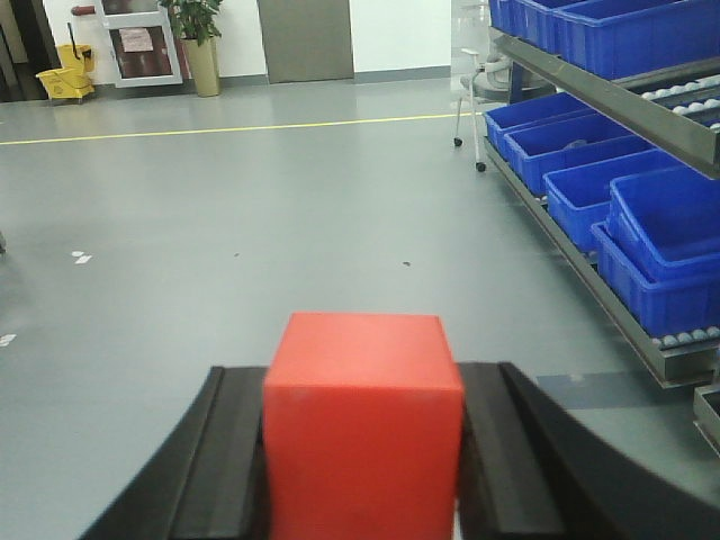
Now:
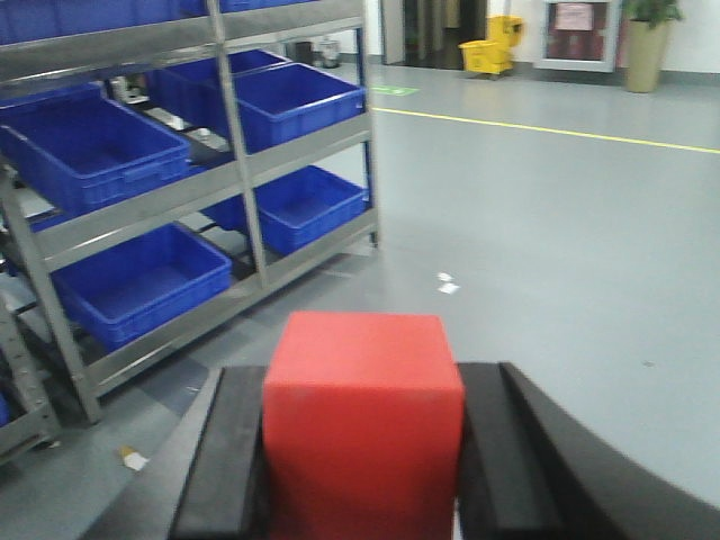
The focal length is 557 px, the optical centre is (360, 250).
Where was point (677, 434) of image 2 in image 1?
[545, 349]
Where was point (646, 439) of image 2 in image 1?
[521, 355]
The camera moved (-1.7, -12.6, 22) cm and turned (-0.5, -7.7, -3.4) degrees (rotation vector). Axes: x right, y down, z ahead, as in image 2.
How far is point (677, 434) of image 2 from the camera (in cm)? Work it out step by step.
In image 1: (545, 349)
Lens distortion: small
Corrected for the turn = (545, 349) rotated by (0.5, 7.7, 3.4) degrees = (626, 363)
Shift in y = 363 − 434 = -71 px
Pixels from centre = 363 − 250 = 113 px
Depth = (focal length × move down − pixels from centre × move ahead) ÷ shift = (557 × (-12.6) − 113 × 22) ÷ (-71) = (-7018.2 − 2486) ÷ (-71) = -9504.2 ÷ (-71) = 133.9 cm
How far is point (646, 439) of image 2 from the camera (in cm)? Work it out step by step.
In image 1: (521, 355)
Lens distortion: small
Corrected for the turn = (521, 355) rotated by (0.5, 7.7, 3.4) degrees = (599, 367)
Shift in y = 367 − 439 = -72 px
Pixels from centre = 367 − 250 = 117 px
Depth = (focal length × move down − pixels from centre × move ahead) ÷ shift = (557 × (-12.6) − 117 × 22) ÷ (-72) = (-7018.2 − 2574) ÷ (-72) = -9592.2 ÷ (-72) = 133.2 cm
